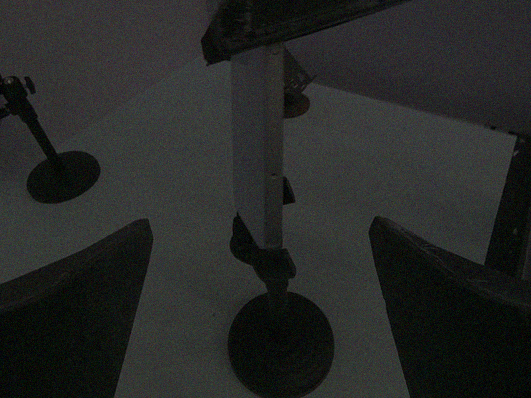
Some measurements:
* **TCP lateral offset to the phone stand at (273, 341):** 9 millimeters right
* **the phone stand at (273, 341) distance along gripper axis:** 40 millimeters
